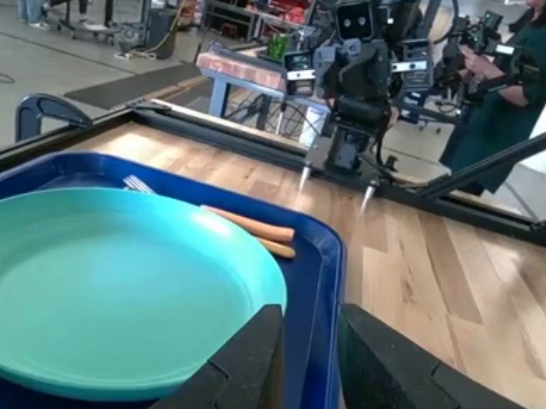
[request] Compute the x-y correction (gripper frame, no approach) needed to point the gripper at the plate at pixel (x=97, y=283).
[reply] left: 6.0 in and down: 3.7 in
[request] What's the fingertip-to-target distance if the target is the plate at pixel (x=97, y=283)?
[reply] about 11.5 in
